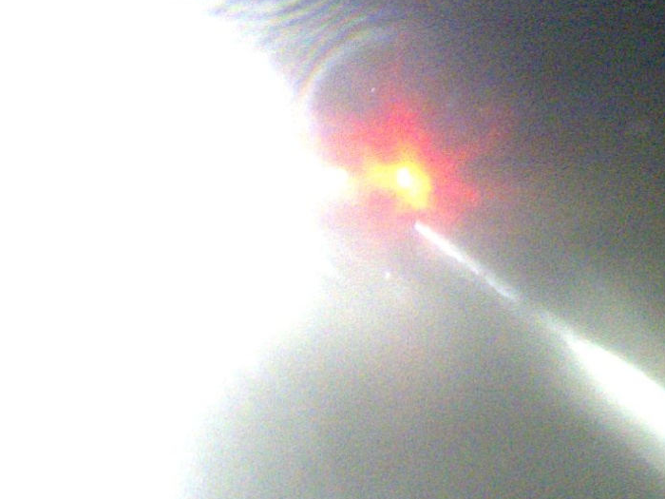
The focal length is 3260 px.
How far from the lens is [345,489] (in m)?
12.8

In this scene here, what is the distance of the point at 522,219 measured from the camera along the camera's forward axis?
27344mm

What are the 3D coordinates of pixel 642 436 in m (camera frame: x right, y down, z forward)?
(1.51, 0.90, 15.86)

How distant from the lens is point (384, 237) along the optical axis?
2741cm

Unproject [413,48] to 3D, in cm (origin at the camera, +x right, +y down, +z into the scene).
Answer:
(69, -168, 2731)

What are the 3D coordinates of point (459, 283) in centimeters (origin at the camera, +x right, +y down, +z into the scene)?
(107, 29, 2741)

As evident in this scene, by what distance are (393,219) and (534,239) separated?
3.90ft

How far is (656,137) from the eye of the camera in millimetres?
37276

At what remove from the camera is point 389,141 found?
1077 inches

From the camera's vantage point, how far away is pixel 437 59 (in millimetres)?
27355

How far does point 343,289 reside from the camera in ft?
89.7

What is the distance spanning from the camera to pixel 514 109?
27.4 meters

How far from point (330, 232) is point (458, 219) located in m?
1.09

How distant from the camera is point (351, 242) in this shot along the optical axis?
2729cm

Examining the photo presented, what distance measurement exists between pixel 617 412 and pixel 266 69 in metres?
11.2

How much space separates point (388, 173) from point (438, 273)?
94cm
